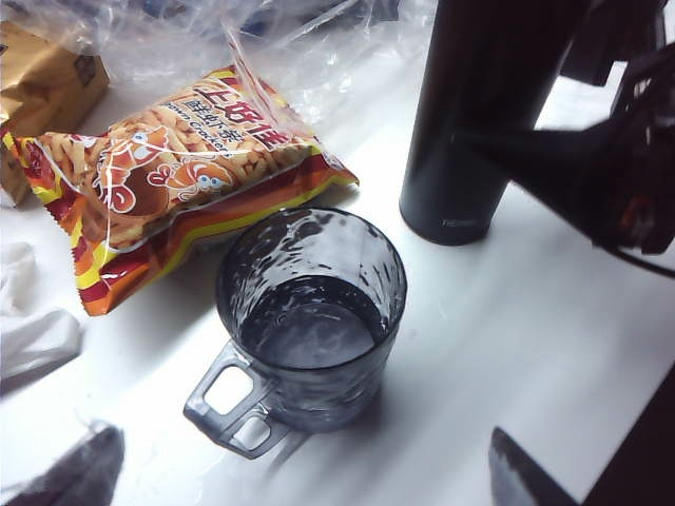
**Question:** The snack bag seen at (180,179) is how far from the camera? Reply in plain English.
**Answer:** It's about 10.2 inches away.

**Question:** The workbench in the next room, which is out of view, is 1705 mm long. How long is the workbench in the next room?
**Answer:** The workbench in the next room is 1705 mm long.

**Question:** Is the surface at (254,206) less than 20 inches out from the lens? True or false?
**Answer:** True

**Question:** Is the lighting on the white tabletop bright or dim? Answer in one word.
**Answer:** Bright

**Question:** What's the z-distance of the surface at (207,229) from the camera? Reply in plain English.
**Answer:** Estimated at 11.1 inches.

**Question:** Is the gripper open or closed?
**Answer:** The gripper is open.

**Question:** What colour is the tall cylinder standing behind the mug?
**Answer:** Black

**Question:** So how far away from us is the cup seen at (311,317) in this picture? Reply in plain English.
**Answer:** The depth is 10.7 inches.

